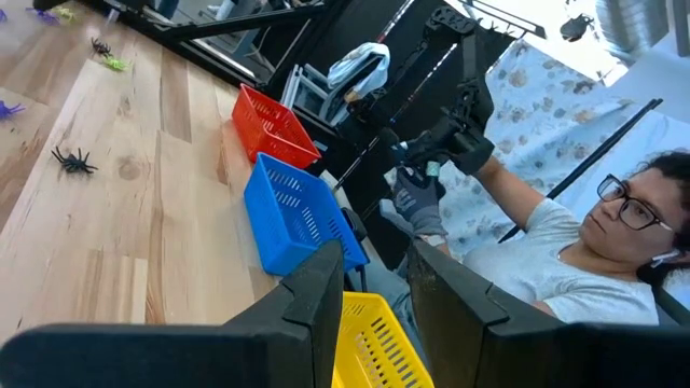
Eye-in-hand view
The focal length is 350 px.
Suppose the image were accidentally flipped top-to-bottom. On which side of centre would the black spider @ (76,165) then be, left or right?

Left.

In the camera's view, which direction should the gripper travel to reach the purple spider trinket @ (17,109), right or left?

Left.

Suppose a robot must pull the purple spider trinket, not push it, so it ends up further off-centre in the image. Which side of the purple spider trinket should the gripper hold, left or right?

Left.

